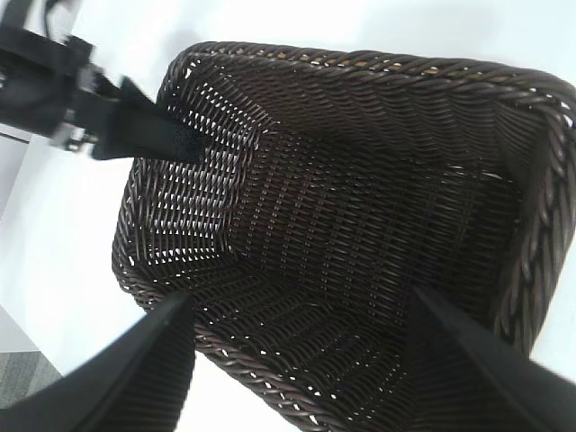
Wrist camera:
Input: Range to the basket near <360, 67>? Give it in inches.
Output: 10 inches
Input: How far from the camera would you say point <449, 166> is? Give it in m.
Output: 0.32 meters
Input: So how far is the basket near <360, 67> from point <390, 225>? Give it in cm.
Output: 12 centimeters
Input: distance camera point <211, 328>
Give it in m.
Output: 0.28 meters
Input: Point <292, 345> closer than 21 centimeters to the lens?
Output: no
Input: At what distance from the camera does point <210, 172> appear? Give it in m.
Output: 0.39 meters
